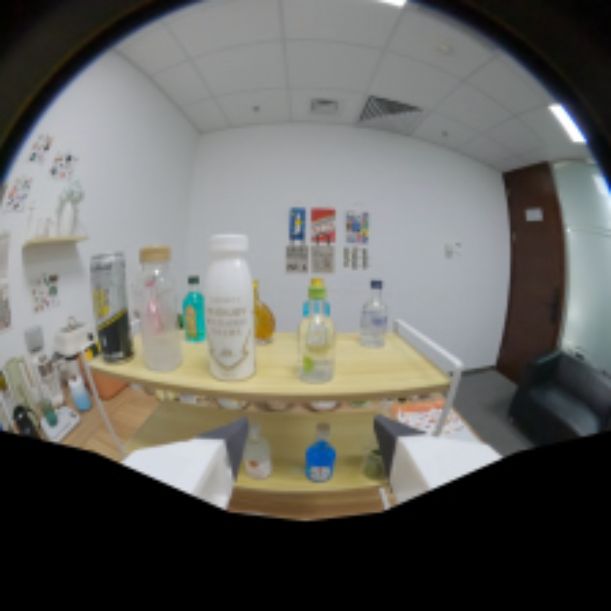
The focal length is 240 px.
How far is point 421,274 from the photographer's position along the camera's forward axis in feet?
6.727

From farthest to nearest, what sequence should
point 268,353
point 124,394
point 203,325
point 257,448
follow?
point 124,394, point 203,325, point 268,353, point 257,448

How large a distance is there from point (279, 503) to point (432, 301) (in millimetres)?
2222

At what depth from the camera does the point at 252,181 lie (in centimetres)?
186.4

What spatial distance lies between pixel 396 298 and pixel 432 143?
5.775ft

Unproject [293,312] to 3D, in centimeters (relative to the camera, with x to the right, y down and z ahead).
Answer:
(-10.9, 4.5, 209.4)

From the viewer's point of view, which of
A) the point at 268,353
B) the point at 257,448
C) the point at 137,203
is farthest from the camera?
the point at 137,203

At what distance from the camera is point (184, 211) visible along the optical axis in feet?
5.896

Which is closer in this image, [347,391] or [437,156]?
[347,391]

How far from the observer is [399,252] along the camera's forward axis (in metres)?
2.008

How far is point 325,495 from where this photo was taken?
37.5cm

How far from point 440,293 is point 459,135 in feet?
5.524

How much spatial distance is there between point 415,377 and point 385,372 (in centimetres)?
3.6

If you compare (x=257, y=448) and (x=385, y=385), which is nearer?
(x=385, y=385)

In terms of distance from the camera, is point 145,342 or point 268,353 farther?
point 268,353

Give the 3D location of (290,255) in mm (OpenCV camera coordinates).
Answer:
(-129, -445, 1997)

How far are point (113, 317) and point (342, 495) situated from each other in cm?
51.2

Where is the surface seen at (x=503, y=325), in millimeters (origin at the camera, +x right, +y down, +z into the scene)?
(2465, 234, 2189)

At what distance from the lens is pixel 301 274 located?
2031mm

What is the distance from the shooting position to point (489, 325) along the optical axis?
217.8 centimetres

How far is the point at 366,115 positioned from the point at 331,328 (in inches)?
87.93

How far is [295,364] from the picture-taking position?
28.4 centimetres

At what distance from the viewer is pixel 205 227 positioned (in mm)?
1928
